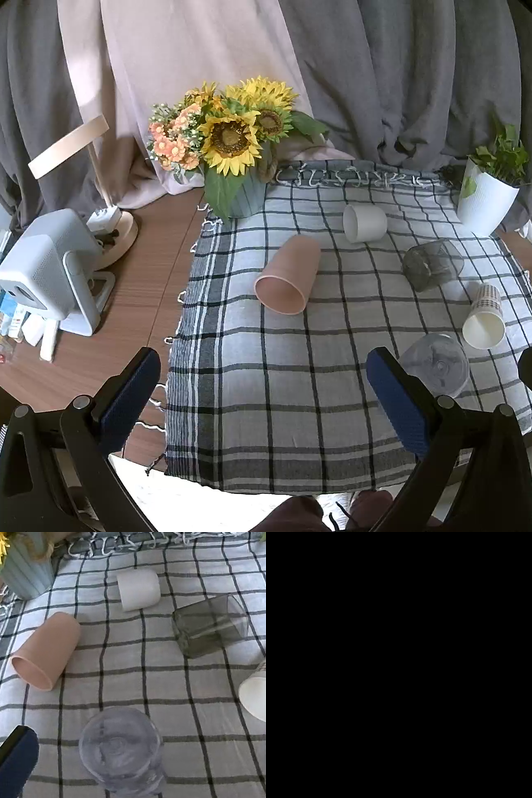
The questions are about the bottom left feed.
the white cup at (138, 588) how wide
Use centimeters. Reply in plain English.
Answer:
That'd be about 6.5 cm.
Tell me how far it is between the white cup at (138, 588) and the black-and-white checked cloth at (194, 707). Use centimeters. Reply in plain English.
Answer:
Somewhere around 19.8 cm.
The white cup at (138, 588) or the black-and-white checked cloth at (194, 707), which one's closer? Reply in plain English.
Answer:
It looks like the black-and-white checked cloth is nearer.
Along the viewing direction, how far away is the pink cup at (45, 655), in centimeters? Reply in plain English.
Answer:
About 35.3 cm from the camera.
